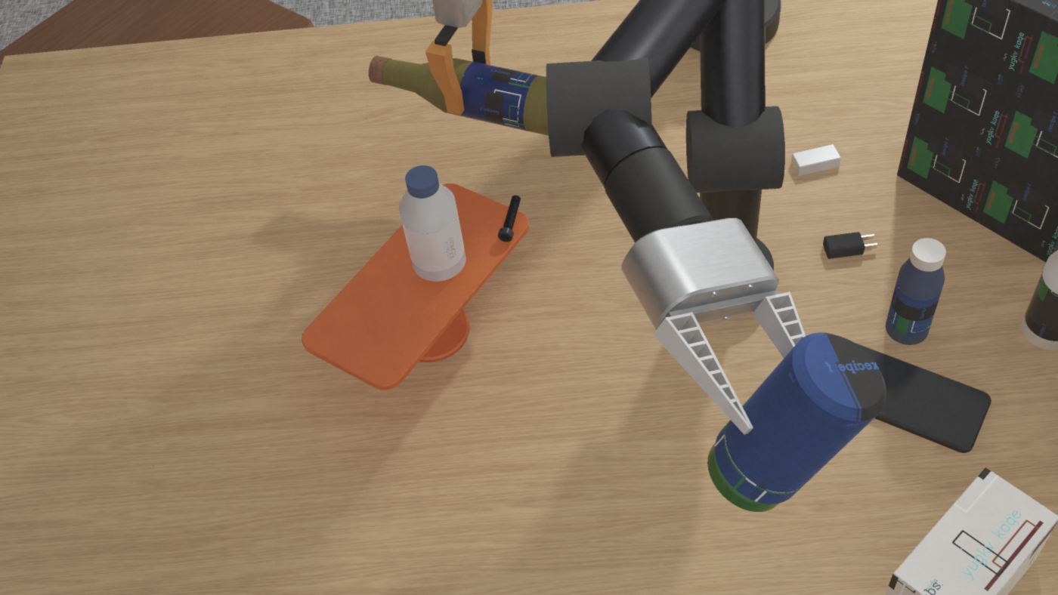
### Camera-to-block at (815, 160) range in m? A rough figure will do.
1.32 m

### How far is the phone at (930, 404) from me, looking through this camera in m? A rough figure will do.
1.12 m

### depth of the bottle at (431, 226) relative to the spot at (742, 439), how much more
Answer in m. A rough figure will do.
0.27 m

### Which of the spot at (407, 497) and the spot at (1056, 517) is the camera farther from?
the spot at (407, 497)

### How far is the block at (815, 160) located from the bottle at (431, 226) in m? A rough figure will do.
0.48 m

